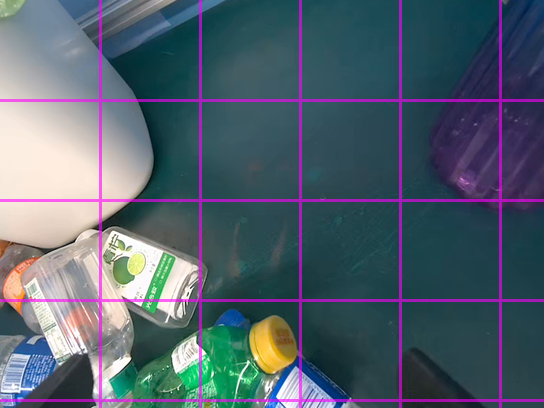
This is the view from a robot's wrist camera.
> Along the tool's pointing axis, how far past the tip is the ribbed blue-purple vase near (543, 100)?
10.4 cm
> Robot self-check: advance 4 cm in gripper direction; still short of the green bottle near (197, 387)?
yes
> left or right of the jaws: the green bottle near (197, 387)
left
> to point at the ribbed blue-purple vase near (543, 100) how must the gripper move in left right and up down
right 16.4 cm; up 5.2 cm
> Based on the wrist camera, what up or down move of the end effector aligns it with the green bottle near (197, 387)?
down 14.1 cm
